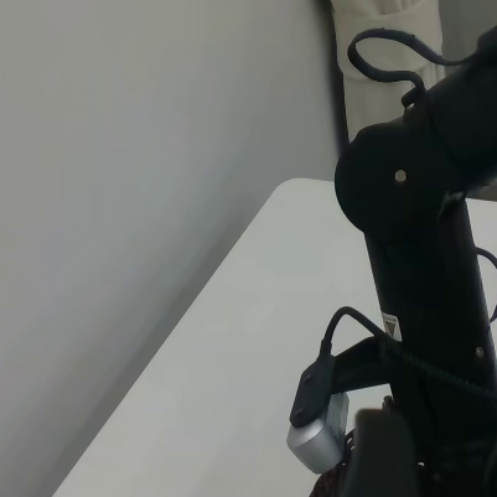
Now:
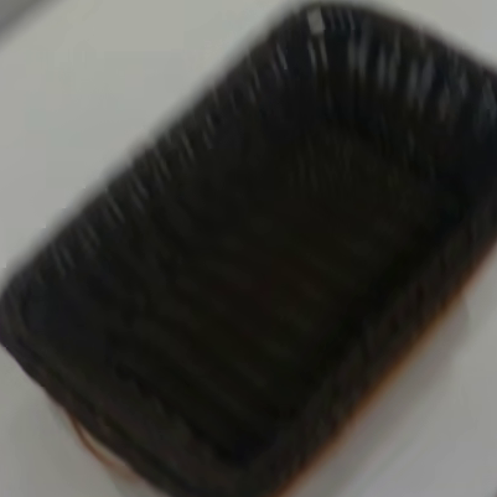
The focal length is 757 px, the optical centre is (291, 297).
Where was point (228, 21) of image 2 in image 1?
[274, 458]
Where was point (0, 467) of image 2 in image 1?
out of view
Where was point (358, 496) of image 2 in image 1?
out of view
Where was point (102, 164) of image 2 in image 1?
out of view
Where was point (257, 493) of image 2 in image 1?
out of view
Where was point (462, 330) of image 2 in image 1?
out of view
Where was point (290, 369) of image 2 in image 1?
out of view
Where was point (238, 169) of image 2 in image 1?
out of view
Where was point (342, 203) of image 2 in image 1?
out of view
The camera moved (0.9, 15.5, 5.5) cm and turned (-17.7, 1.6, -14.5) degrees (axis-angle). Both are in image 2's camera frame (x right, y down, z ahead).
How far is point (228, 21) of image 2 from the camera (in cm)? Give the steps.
Same point in image 1: (274, 458)
Lens distortion: small
Without the rotation = (274, 458) rotated by (17.7, -1.6, 14.5) degrees = (243, 212)
Parallax in y = 212 - 21 = 191 px
Pixels from centre = 212 - 297 = -85 px
Depth = (focal length * move down - pixels from centre * move ahead) / parallax = (757 * 15.5 - (-85) * 5.5) / 191 = (11733.5 - (-467.5)) / 191 = 12201 / 191 = 63.9 cm
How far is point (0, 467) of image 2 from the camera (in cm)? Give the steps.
Same point in image 1: out of view, so can't triangulate
Depth: about 48.9 cm
